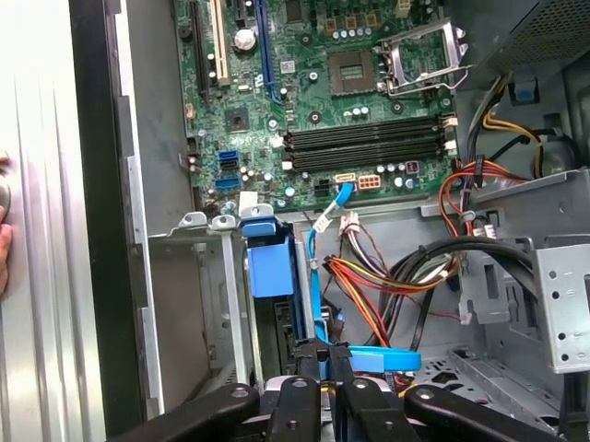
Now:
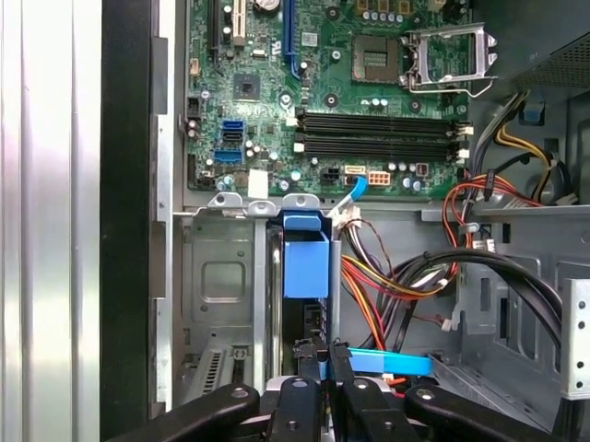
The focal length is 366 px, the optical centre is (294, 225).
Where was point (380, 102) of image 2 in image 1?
[360, 111]
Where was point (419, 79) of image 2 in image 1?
[397, 82]
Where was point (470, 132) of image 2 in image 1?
[455, 122]
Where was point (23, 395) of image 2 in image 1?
[82, 416]
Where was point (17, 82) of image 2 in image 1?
[54, 150]
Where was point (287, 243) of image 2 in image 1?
[248, 249]
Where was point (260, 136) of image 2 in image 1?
[254, 161]
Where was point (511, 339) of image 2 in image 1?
[538, 327]
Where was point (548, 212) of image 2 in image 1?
[527, 188]
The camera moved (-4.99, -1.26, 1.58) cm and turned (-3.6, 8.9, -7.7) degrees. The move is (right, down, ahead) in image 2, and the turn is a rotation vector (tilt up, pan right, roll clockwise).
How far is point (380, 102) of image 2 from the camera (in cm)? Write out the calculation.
Match in image 1: (360, 111)
Lens distortion: small
With the camera's turn undone = (360, 111) rotated by (3.6, -8.9, 7.7) degrees = (320, 94)
Disparity in x = 320 - 380 = -60 px
Pixels from centre = 320 - 294 = 26 px
Depth = (focal length * move right - pixels from centre * move ahead) / disparity = (366 * (-4.99) - 26 * 1.58) / (-60) = (-1826.34 - 41.08) / (-60) = -1867.42 / (-60) = 31.1 cm
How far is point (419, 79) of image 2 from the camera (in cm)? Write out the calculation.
Match in image 1: (397, 82)
Lens distortion: small
With the camera's turn undone = (397, 82) rotated by (3.6, -8.9, 7.7) degrees = (359, 72)
Disparity in x = 359 - 419 = -60 px
Pixels from centre = 359 - 294 = 65 px
Depth = (focal length * move right - pixels from centre * move ahead) / disparity = (366 * (-4.99) - 65 * 1.58) / (-60) = (-1826.34 - 102.7) / (-60) = -1929.04 / (-60) = 32.2 cm
